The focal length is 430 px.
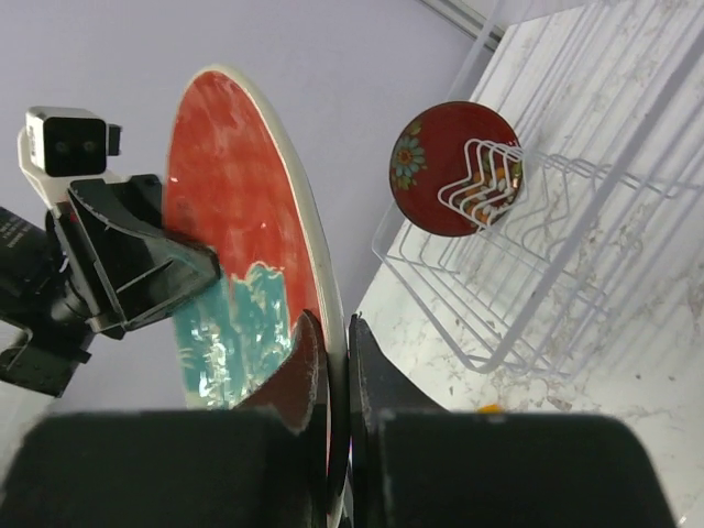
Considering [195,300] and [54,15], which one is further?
[54,15]

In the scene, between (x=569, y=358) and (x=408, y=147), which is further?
(x=408, y=147)

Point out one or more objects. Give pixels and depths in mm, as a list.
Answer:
- small dark red plate (441, 165): 522 mm

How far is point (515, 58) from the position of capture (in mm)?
647

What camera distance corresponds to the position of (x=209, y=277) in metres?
0.24

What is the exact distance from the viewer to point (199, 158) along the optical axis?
224mm

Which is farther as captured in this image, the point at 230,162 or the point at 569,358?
the point at 569,358

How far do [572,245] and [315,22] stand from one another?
0.54 m

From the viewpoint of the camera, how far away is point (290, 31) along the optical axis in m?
0.69

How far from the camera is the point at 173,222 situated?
265mm

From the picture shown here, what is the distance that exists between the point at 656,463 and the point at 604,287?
0.14 metres

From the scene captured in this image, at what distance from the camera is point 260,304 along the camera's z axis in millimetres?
208

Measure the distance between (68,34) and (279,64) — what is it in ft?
1.02

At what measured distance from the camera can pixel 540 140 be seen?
0.52 m

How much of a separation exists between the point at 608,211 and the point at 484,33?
481 mm

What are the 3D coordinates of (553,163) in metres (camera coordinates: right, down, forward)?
(0.232, -0.116, 0.488)

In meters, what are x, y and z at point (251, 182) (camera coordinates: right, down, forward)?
(-0.044, -0.037, 0.194)

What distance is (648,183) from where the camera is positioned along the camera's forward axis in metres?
0.37
